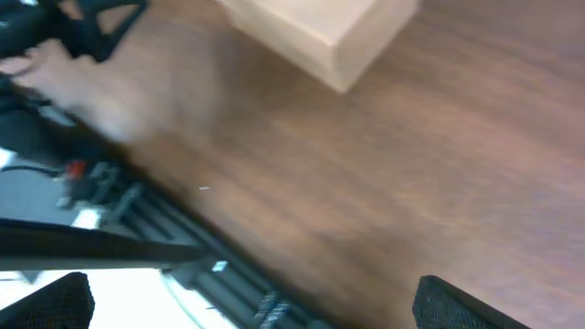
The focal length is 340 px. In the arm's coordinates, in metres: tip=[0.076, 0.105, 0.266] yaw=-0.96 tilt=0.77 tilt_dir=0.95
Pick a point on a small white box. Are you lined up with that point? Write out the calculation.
Small white box: pixel (327, 20)
Where the gripper would land, going straight down: (339, 272)
Offset right in the picture ≈ 0.013 m (measured parallel to the ground, though from here the point appears left of the landing spot)
Offset up in the picture ≈ 0.226 m
Picture right, in the arm's axes = (cos(yaw), sin(yaw)) = (cos(-0.96), sin(-0.96)) = (0.574, -0.819)
Picture up, in the arm's axes = (-sin(yaw), cos(yaw)) = (0.819, 0.574)
Move = offset right × picture right + offset up × picture up = 0.013 × (0.574, -0.819) + 0.226 × (0.819, 0.574) = (0.193, 0.119) m
New position = tip + move = (0.076, 0.105) + (0.193, 0.119) = (0.269, 0.224) m
Length of the move = √(0.193² + 0.119²) = 0.227 m
Lined up (within 0.02 m)? 0.227 ≥ 0.02, so no
